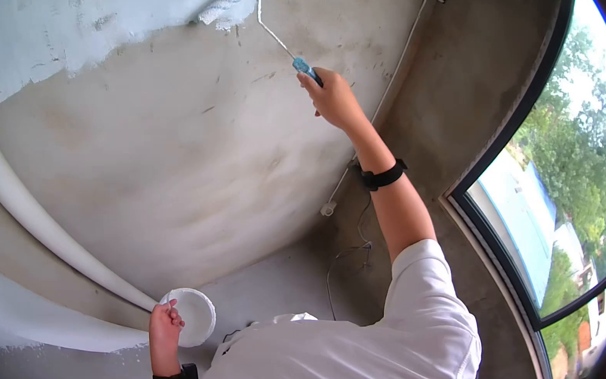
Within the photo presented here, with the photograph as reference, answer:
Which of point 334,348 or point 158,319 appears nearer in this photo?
point 334,348

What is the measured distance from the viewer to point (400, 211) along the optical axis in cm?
37.7

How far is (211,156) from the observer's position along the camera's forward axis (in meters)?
0.62

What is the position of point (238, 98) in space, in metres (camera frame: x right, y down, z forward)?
(-0.151, -0.218, 0.525)

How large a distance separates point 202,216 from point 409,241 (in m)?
0.72

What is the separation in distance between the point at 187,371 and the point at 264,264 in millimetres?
1185

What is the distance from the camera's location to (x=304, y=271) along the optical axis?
164.0cm

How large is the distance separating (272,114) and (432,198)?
80.3 centimetres

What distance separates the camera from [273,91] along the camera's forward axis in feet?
1.83

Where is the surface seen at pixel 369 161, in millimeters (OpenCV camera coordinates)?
(108, -44, 376)

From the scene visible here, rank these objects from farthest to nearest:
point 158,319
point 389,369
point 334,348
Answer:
1. point 158,319
2. point 334,348
3. point 389,369

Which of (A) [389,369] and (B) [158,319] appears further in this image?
(B) [158,319]

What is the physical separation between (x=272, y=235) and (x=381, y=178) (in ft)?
3.32

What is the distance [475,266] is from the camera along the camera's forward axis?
2.666ft

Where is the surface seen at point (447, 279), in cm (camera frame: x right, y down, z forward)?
(22.8, 13.9, 30.1)

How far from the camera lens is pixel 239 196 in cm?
85.8

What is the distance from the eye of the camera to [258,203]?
0.99 m

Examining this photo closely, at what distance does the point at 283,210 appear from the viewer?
1181 millimetres

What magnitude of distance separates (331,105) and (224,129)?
0.33 metres

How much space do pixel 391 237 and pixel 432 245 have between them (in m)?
0.08

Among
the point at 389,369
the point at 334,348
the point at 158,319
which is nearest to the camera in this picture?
the point at 389,369

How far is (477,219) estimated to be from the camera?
0.85m
